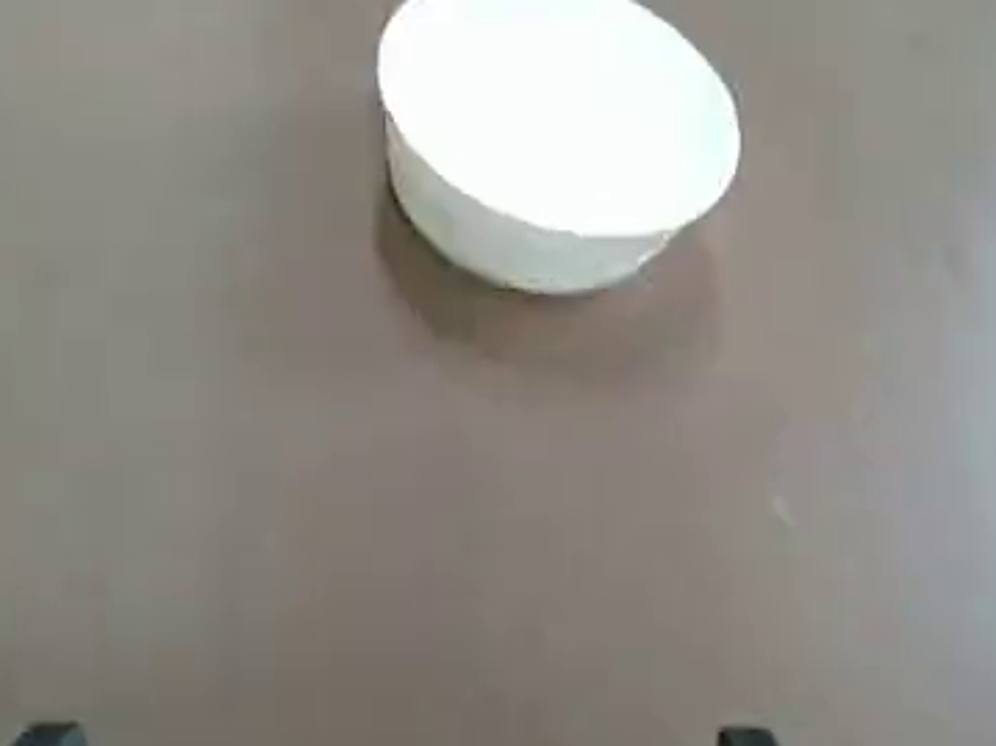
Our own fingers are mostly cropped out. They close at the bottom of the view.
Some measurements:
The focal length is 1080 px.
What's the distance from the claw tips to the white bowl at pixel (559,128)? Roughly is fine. 25 centimetres
